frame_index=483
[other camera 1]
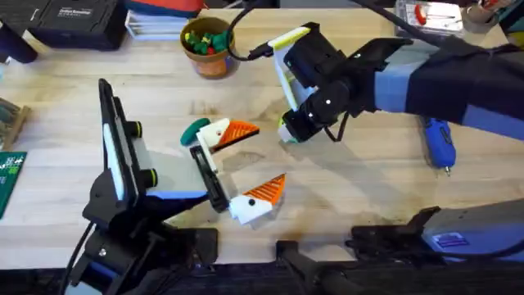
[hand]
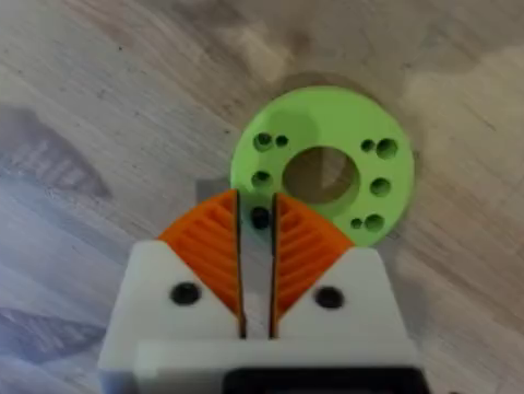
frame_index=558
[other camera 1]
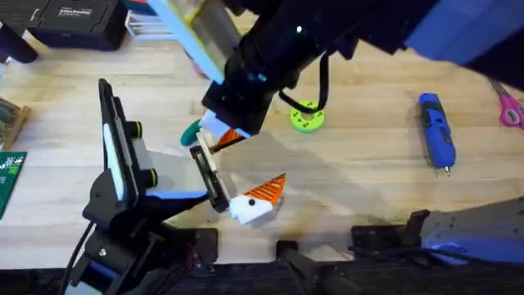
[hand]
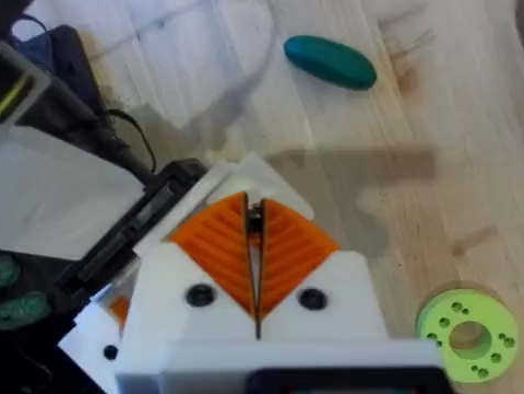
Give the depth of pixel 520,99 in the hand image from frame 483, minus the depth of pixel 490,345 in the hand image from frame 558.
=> -18.5 cm
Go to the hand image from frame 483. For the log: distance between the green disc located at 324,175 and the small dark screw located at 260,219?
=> 4.3 cm
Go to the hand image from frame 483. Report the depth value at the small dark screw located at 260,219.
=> 20.9 cm
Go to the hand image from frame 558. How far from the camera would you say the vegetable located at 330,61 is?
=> 36.4 cm
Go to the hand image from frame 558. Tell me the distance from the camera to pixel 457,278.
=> 40.1 cm
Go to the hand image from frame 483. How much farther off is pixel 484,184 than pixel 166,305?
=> 8.9 cm
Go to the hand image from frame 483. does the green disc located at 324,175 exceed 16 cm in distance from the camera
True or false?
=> true
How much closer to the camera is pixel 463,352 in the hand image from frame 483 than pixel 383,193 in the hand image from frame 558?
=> 14.1 cm
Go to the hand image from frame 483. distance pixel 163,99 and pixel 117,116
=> 2.7 cm
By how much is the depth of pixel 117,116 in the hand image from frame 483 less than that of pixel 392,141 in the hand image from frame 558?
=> 18.2 cm
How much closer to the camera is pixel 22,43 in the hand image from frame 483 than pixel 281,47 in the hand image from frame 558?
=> 19.5 cm
